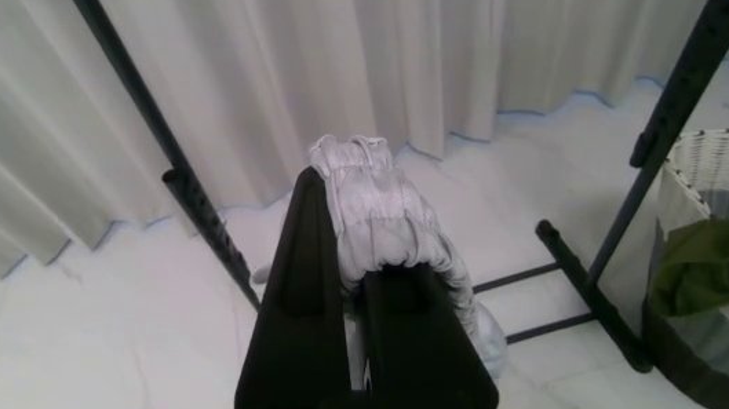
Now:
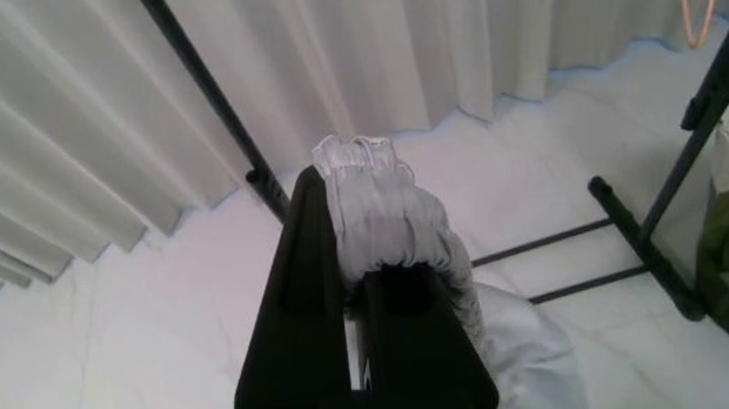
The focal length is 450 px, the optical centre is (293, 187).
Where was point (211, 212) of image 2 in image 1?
[142, 232]
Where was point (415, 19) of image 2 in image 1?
[369, 47]
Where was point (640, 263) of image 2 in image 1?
[587, 311]
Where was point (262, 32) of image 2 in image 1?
[209, 42]
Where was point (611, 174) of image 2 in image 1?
[557, 218]
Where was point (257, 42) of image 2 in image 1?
[202, 52]
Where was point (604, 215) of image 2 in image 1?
[551, 259]
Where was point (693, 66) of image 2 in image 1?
[630, 121]
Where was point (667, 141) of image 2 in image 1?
[610, 188]
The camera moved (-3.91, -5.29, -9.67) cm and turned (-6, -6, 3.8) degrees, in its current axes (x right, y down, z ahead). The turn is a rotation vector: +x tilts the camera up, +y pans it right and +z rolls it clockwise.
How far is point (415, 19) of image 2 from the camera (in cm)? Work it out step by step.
In image 1: (369, 47)
Lens distortion: small
Without the rotation = (369, 47) rotated by (6, 6, -3.8) degrees = (411, -17)
Parallax in y = -17 - 19 = -36 px
Pixels from centre = -17 - 187 = -204 px
Depth = (focal length · move down - pixels from centre · move ahead) / parallax = (450 · (-5.29) - (-204) · (-9.67)) / (-36) = (-2380.5 - 1972.68) / (-36) = -4353.18 / (-36) = 120.9 cm
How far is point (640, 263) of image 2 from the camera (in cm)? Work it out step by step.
In image 1: (587, 311)
Lens distortion: too large to triangulate
Estimated depth ≈ 108.3 cm
